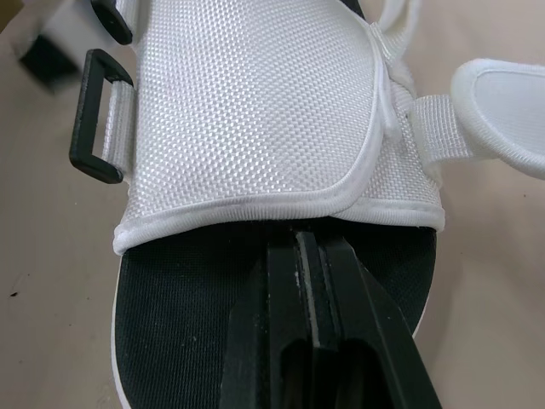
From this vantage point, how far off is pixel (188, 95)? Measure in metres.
Looking through the camera, pixel (188, 95) is about 0.096 metres away.
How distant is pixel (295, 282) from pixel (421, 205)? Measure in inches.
The 3D distance between pixel (421, 205) and pixel (295, 282) comes to 2.2 inches.
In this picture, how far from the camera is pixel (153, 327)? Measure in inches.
Pixel (153, 327) sits 3.6 inches from the camera.
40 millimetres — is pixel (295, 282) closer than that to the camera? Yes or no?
No
